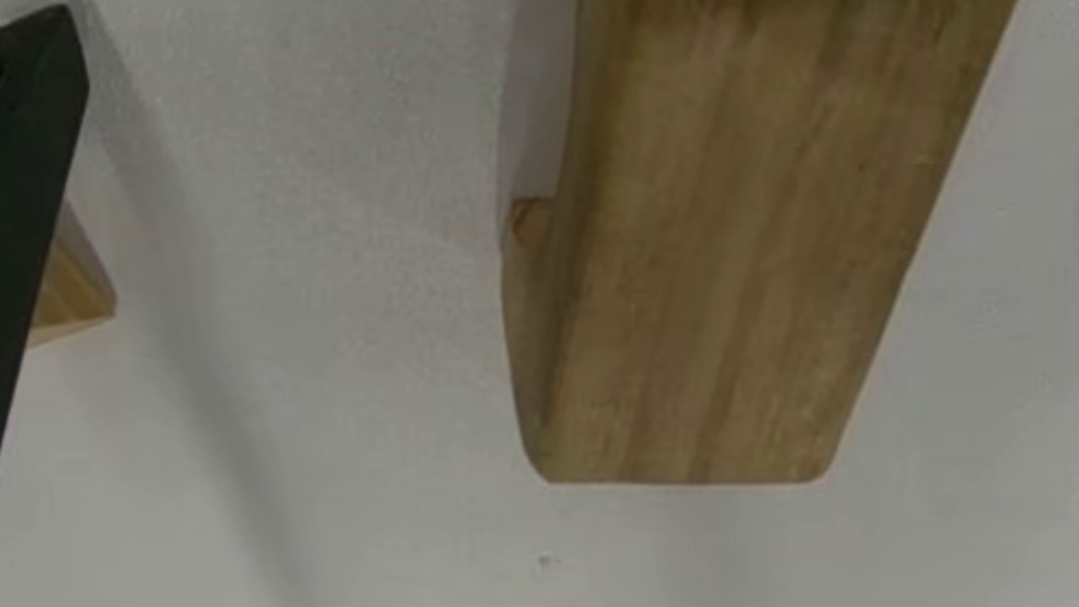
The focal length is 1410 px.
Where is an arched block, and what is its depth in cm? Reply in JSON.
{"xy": [754, 118], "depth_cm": 10.7}
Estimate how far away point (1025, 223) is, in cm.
16.2
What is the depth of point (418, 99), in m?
0.141
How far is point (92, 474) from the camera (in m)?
0.171
